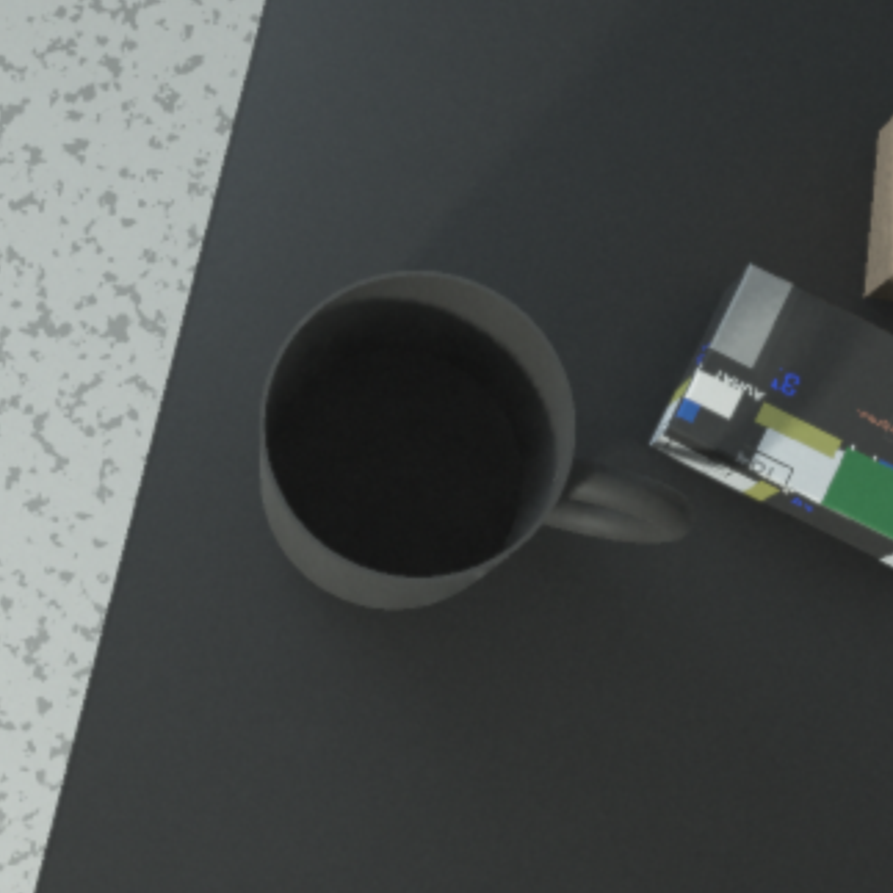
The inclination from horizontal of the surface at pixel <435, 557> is 0 deg.
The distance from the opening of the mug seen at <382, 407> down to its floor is 8.8 centimeters.
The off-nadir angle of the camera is 10 deg.
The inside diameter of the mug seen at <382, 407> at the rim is 7.1 centimeters.
